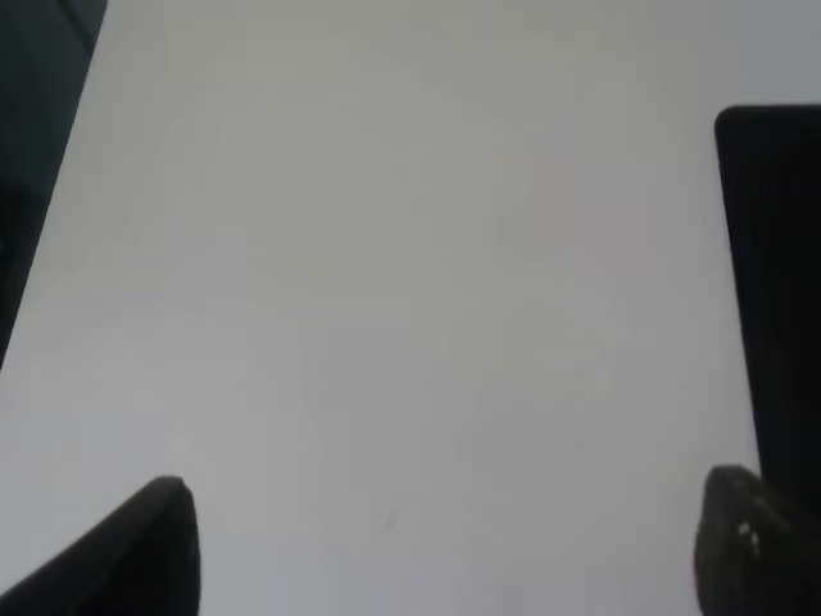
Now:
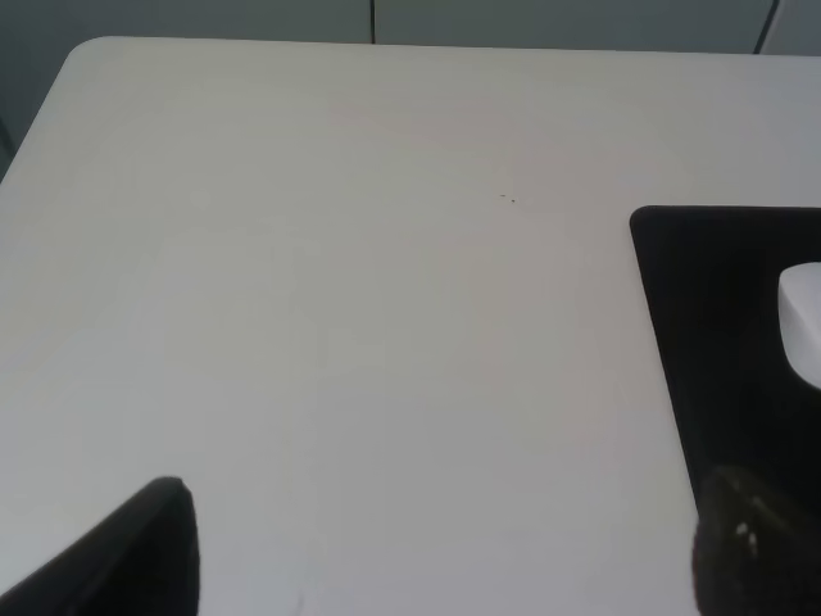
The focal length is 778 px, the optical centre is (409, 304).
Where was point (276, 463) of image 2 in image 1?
[367, 392]
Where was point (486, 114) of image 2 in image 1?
out of view
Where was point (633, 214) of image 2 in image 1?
[718, 117]
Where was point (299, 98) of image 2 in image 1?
out of view
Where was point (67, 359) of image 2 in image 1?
[170, 291]
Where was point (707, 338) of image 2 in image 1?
[792, 260]
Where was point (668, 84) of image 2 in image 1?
out of view
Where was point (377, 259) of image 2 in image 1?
[455, 178]
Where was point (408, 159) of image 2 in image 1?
[485, 59]
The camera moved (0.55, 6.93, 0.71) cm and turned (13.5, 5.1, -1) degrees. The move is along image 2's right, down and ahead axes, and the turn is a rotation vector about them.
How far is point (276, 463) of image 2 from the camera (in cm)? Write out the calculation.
In image 1: (367, 392)
Lens distortion: small
Without the rotation = (367, 392) rotated by (-13.5, -5.1, 1) degrees = (289, 587)
Parallax in y = 587 − 463 = 124 px
Pixels from centre = 587 − 304 = 283 px
Depth = (focal length × move down − pixels from centre × move ahead) ÷ parallax = (778 × 6.93 − 283 × 0.71) ÷ 124 = (5391.54 − 200.93) ÷ 124 = 5190.61 ÷ 124 = 41.9 cm
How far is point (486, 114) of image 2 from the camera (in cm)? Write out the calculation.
In image 1: out of view, so can't triangulate
Estimated depth ≈ 61.9 cm
